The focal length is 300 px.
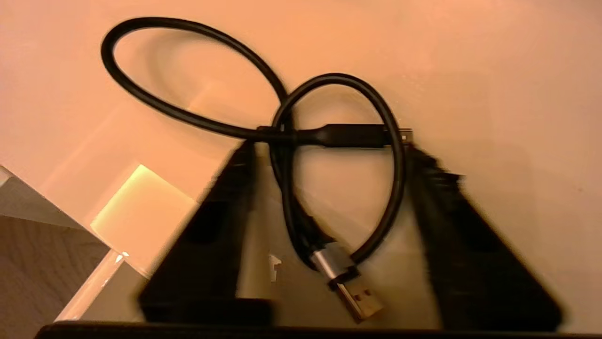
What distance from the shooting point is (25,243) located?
1.810 feet

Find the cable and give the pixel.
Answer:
(287, 136)

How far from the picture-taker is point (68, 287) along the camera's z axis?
1.713ft

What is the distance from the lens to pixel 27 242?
0.552 metres

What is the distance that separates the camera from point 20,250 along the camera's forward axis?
1.797 feet

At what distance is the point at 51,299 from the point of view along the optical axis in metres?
0.517

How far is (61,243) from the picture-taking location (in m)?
0.549
